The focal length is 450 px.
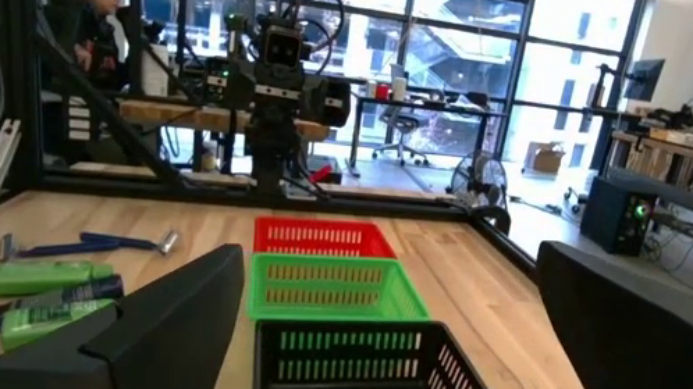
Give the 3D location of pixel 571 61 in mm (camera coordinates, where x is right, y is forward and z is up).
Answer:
(2135, 4222, 1262)

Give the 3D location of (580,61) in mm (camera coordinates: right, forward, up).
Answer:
(2230, 4222, 1264)

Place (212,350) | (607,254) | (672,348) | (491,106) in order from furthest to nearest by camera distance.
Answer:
(491,106) → (607,254) → (212,350) → (672,348)

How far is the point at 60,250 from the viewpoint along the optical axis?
526 millimetres

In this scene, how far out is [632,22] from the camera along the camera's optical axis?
4.11m

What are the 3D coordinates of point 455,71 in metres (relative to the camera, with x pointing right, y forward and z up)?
(1.023, 4.208, 1.152)

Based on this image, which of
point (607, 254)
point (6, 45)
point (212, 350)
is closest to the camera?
point (212, 350)

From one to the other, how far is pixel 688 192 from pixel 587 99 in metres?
1.47

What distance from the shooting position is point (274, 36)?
0.59m

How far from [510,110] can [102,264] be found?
4369 millimetres

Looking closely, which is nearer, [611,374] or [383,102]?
[611,374]

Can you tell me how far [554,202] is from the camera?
427.3 cm

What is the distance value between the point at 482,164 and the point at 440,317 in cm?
346.2

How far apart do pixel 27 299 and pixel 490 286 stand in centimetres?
50.7

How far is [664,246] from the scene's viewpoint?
354.0 centimetres

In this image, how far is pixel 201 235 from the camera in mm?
632

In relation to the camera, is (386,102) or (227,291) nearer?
(227,291)

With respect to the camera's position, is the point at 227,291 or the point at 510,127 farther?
the point at 510,127

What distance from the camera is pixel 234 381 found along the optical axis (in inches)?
14.37

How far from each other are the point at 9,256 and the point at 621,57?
4931mm

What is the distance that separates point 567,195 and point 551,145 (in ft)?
1.74

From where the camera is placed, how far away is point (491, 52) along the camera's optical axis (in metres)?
4.16

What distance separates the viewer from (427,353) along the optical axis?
37.9cm
